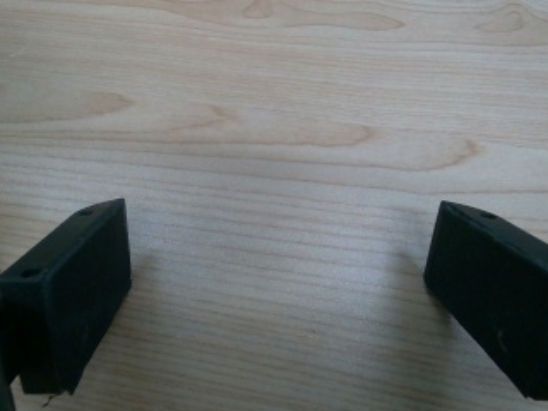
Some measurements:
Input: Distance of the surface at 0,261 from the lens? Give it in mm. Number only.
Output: 96
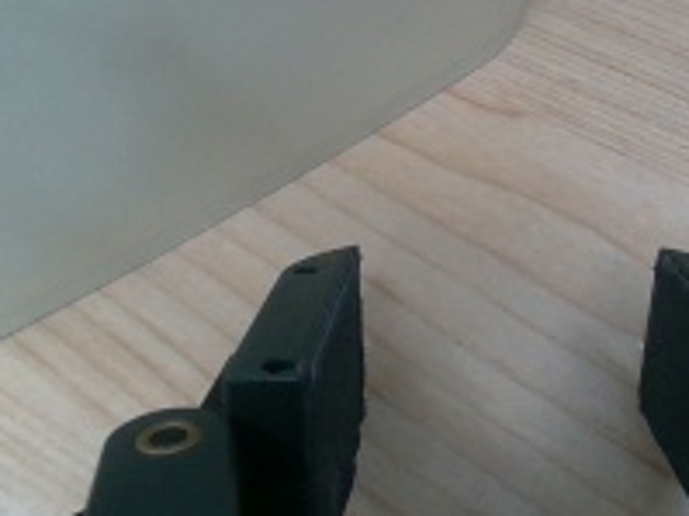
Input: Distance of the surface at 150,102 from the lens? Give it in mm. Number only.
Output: 104
